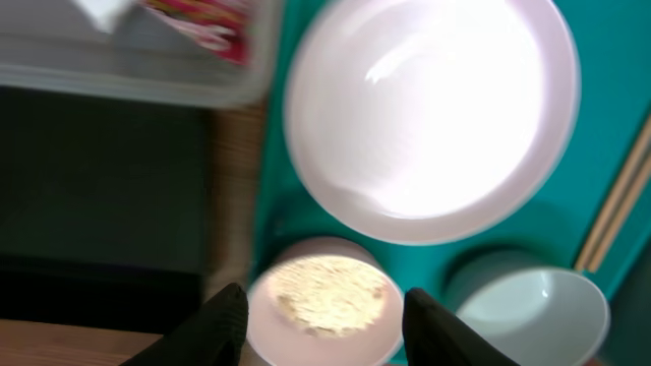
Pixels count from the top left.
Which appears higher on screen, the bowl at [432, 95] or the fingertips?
the bowl at [432, 95]

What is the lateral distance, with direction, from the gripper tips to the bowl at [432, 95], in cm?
7.3 to the right

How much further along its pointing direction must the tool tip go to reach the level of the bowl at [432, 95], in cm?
15.8

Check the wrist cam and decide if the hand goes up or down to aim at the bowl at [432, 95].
up

